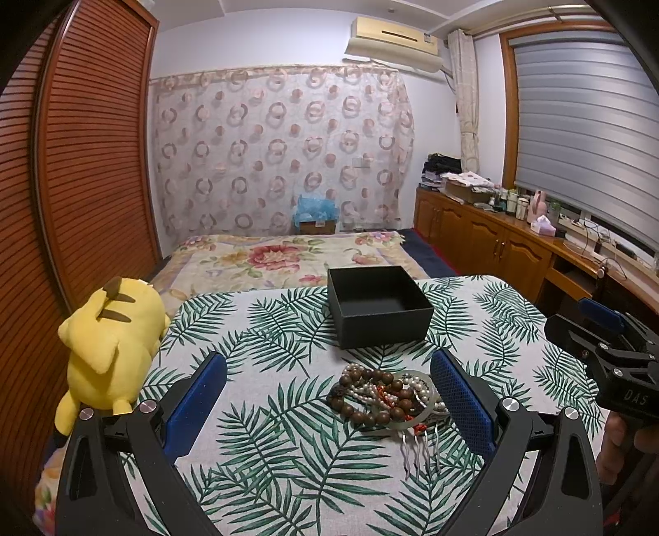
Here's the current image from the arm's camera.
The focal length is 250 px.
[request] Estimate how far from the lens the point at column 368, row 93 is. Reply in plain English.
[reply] From the lens, the point at column 368, row 93 is about 175.0cm away.
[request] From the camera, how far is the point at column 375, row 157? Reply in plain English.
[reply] The point at column 375, row 157 lies at roughly 202.6cm from the camera.
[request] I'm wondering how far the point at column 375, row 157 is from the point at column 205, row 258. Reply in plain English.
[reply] The point at column 205, row 258 and the point at column 375, row 157 are 165.4cm apart.
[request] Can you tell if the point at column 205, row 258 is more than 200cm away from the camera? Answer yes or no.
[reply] No
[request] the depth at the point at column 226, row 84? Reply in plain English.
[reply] The camera sees the point at column 226, row 84 at a depth of 149.5cm.
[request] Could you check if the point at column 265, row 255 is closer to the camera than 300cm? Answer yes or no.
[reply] Yes
